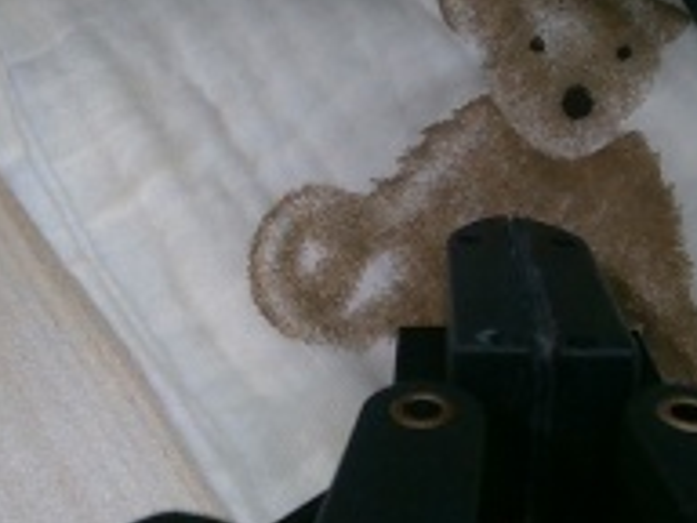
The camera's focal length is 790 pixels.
Tell me the distance between the camera and the point at (88, 45). In centimetres, please.
15.0cm
From the point at (357, 216), how far is the point at (629, 150), in centimetres?
4.4cm
What depth does the camera see the point at (270, 99) at, in centimetres?
13.8cm
What is the depth value of the point at (19, 12), in centimetres?
15.7cm
What distance separates the point at (629, 150) from the camera, in centimetres?
11.9cm
Tell me the distance from the viewpoint to the point at (357, 216). In centimetres, please.
12.6cm
Tell me the distance between the camera and the point at (288, 394). In centimetres, please.
11.8cm
